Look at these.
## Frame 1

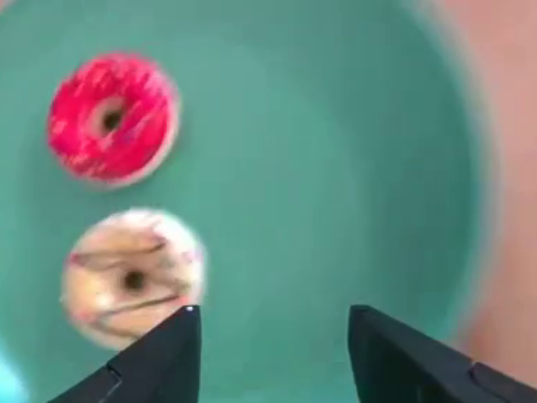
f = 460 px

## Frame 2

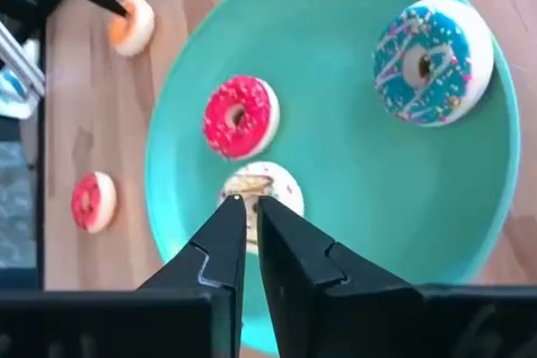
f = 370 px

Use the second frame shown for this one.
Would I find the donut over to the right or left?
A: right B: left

A

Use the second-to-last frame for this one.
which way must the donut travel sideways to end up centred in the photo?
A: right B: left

A

